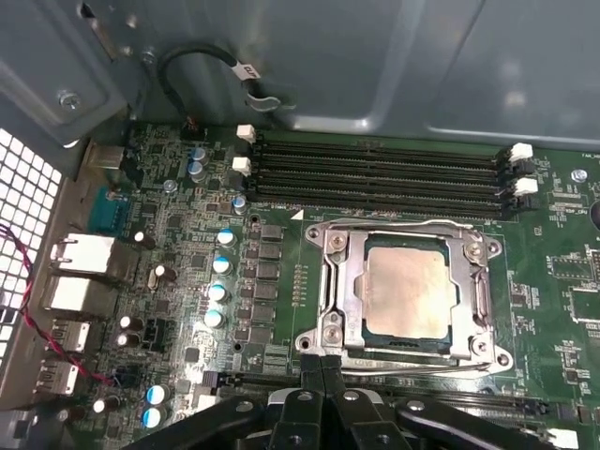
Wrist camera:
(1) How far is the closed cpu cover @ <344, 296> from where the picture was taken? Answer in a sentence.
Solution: The estimated depth of the closed cpu cover @ <344, 296> from the camera is 18.0 cm.
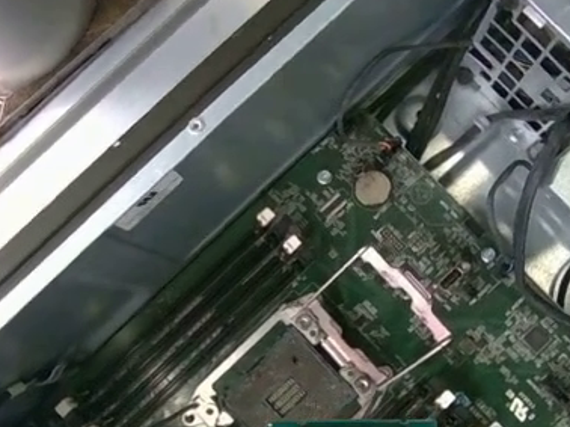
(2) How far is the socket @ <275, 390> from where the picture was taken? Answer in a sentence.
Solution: The estimated depth of the socket @ <275, 390> from the camera is 31.9 cm.
